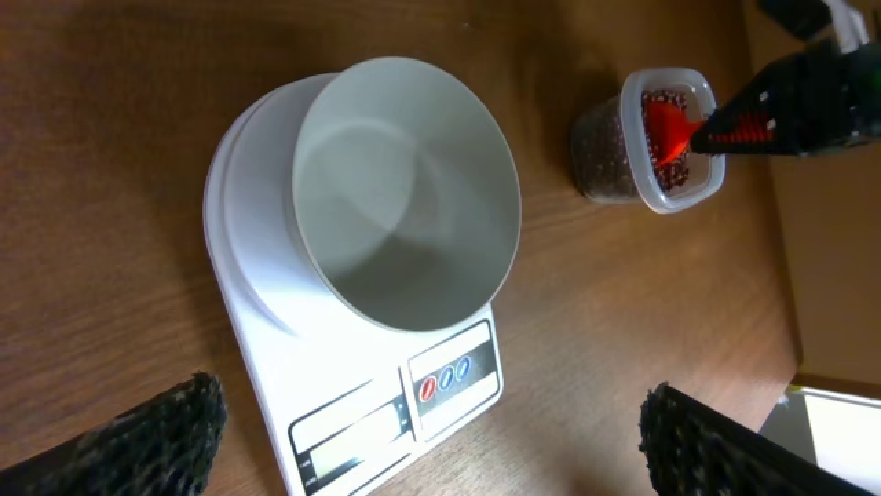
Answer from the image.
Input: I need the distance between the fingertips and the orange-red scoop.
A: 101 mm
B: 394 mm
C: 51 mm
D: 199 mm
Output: B
